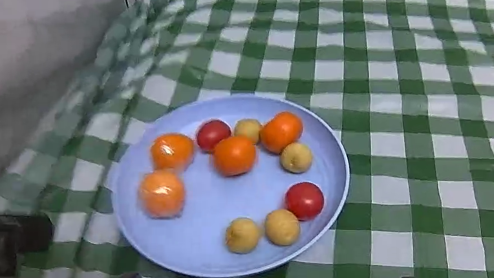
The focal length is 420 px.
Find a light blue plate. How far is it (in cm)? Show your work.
Pixel: (188, 244)
Edge pixels: (114, 208), (348, 165)
Span in pixels = √((348 − 114)² + (208 − 165)²) = 238 px
Physical span ≈ 19.4 cm
Depth = focal length × physical span ÷ span in pixels = 420 × 19.4 ÷ 238 = 34.2 cm
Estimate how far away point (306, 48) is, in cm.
48.9
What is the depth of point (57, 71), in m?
0.44
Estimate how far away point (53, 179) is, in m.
0.36
